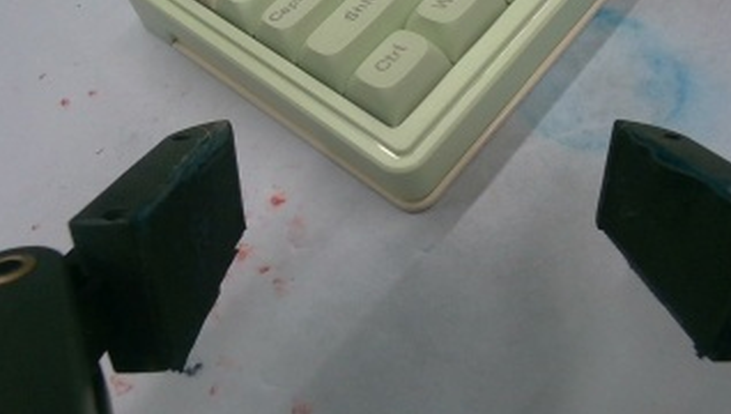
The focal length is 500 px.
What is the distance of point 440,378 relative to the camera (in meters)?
0.114

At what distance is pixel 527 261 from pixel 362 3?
7.9cm

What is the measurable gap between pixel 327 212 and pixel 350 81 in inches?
1.49

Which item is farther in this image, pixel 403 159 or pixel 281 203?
pixel 281 203

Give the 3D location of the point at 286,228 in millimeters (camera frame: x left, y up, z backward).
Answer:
(22, -6, -144)

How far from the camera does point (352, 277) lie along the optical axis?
0.131 meters

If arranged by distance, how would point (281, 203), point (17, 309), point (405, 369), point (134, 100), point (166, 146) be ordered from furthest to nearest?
point (134, 100) → point (281, 203) → point (405, 369) → point (166, 146) → point (17, 309)

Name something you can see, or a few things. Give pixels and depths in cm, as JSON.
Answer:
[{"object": "Ctrl key", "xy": [396, 65], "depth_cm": 11.9}]

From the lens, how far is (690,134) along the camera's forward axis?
0.393 ft

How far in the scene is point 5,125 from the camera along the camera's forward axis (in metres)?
0.201

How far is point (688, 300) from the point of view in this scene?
0.076 metres

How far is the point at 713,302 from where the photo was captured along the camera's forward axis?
0.235 ft

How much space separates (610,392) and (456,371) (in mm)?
33

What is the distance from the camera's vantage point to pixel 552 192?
4.90 inches

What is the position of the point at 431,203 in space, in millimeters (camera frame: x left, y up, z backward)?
(-18, 1, -131)

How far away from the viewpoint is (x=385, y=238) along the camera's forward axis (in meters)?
0.133

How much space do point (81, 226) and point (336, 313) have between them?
0.070m

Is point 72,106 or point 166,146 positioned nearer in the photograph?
point 166,146
